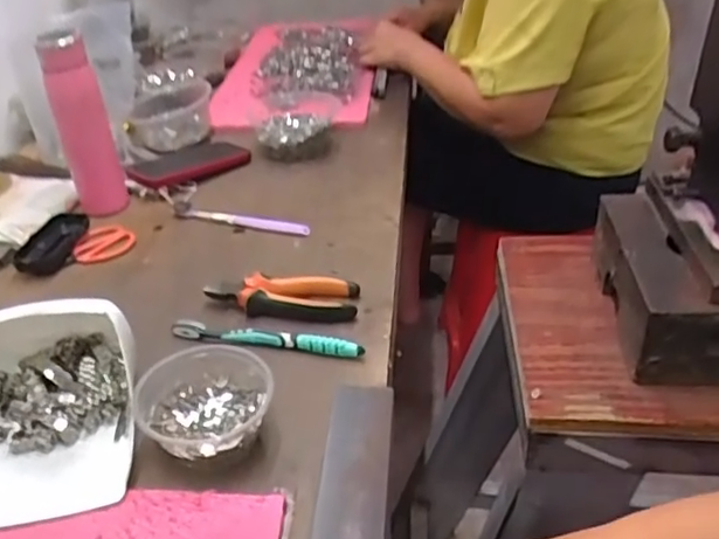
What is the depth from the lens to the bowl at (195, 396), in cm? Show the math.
Edges: (134, 400), (271, 400)
True span across the view ≈ 10.8 cm
Apparent span = 271 - 134 = 137 px
Focal length ≈ 700 px
Distance from the camera = focal length * true span / apparent span = 700 * 10.8 / 137 = 55.2 cm
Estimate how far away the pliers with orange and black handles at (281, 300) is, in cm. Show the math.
Edges: (203, 289), (358, 298)
True span across the view ≈ 15.4 cm
Apparent span = sqrt((358 - 203)^2 + (298 - 289)^2) = 155 px
Distance from the camera = focal length * true span / apparent span = 700 * 15.4 / 155 = 69.5 cm
